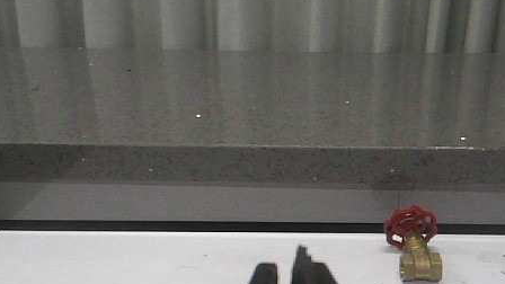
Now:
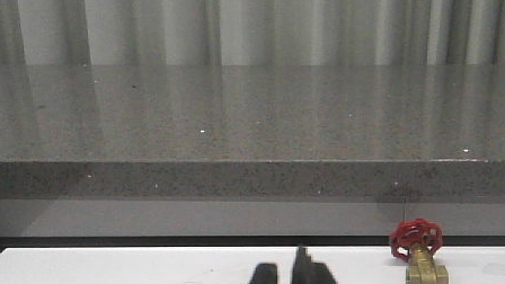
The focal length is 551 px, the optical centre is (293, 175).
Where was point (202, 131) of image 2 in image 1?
[198, 115]
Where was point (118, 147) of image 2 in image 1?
[113, 130]
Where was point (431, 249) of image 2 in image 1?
[425, 237]
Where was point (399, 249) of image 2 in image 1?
[394, 237]
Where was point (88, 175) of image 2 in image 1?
[82, 158]
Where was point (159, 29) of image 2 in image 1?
[155, 13]
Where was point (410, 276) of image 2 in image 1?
[404, 263]
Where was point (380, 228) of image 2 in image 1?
[375, 215]
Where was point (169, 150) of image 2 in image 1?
[164, 134]
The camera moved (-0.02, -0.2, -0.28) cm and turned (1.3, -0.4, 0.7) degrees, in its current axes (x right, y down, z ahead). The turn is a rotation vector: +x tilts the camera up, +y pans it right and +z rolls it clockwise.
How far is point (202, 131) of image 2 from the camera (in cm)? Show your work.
Same point in image 1: (198, 115)
Lens distortion: small
Without the rotation = (198, 115) rotated by (-1.3, 0.4, -0.7) degrees = (202, 129)
Parallax in y = 129 - 131 = -2 px, too small to triangulate
Depth ≈ 66.4 cm
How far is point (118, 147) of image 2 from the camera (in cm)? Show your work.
Same point in image 1: (113, 130)
Lens distortion: small
Without the rotation = (113, 130) rotated by (-1.3, 0.4, -0.7) degrees = (117, 145)
Parallax in y = 145 - 147 = -2 px, too small to triangulate
Depth ≈ 60.6 cm
